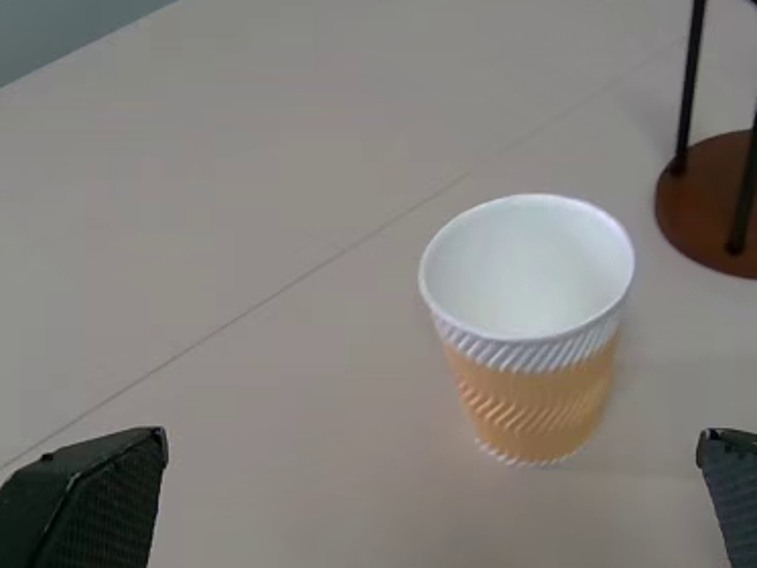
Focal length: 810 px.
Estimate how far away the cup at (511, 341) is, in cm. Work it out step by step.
True size ≈ 9.9 cm
Edge pixels: (489, 451), (541, 194)
Size in pixels = √((541 − 489)² + (451 − 194)²) = 262 px
Depth = focal length × true size / size in pixels = 810 × 9.9 / 262 = 30.6 cm
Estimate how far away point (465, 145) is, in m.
0.467
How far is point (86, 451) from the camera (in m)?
0.088
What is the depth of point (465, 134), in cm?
47.2
